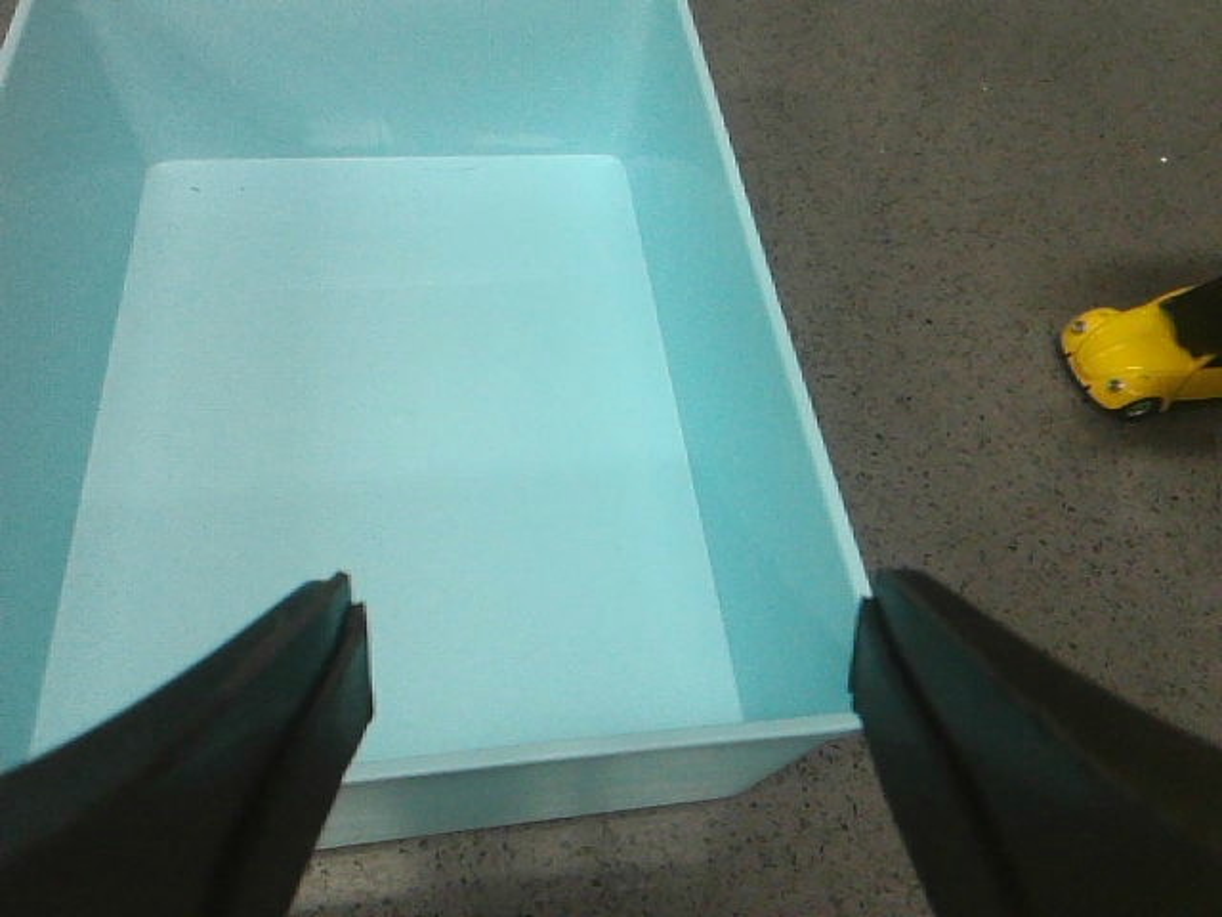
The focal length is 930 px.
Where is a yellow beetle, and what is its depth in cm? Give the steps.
Pixel: (1142, 358)
Opposite edges: (1139, 305), (1165, 409)
Span in pixels = sqrt((1165 - 1139)^2 + (409 - 305)^2) = 107 px
True span ≈ 4.2 cm
Distance from the camera = focal length * true span / span in pixels = 930 * 4.2 / 107 = 36.5 cm
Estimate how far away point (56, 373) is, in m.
0.32
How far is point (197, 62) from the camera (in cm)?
38.2
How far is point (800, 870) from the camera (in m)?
0.28
